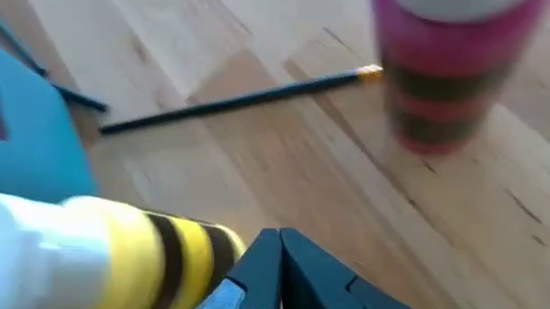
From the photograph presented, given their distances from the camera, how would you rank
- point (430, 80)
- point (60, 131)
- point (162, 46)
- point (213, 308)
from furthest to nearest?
point (162, 46), point (60, 131), point (430, 80), point (213, 308)

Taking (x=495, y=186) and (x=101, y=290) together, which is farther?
(x=495, y=186)

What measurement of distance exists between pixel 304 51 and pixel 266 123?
0.117ft

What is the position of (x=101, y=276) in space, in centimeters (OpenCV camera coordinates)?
(-3.6, 2.5, 7.5)

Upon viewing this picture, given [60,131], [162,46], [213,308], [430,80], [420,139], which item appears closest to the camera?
[213,308]

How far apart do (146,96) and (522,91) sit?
0.520ft

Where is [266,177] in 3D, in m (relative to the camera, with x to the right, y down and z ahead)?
(-0.004, 0.010, 0.159)

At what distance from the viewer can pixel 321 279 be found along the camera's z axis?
0.073 m

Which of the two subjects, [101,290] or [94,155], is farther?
[94,155]

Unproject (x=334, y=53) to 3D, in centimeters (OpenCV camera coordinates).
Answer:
(2.4, -4.2, 16.4)

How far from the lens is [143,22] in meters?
0.203

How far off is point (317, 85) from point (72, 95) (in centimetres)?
13.4

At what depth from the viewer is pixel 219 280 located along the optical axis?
12.3 centimetres

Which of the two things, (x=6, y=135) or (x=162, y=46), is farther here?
(x=162, y=46)

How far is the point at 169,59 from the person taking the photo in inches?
7.52

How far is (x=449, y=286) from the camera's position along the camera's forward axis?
0.423 ft

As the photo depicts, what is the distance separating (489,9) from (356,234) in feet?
0.304

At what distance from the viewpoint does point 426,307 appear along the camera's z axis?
0.129 meters

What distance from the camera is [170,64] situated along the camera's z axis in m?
0.190

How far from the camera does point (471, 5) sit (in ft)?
0.215

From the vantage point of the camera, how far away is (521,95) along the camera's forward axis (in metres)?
0.138

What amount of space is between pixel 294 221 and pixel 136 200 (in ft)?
0.253

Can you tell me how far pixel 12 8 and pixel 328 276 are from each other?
0.910 ft
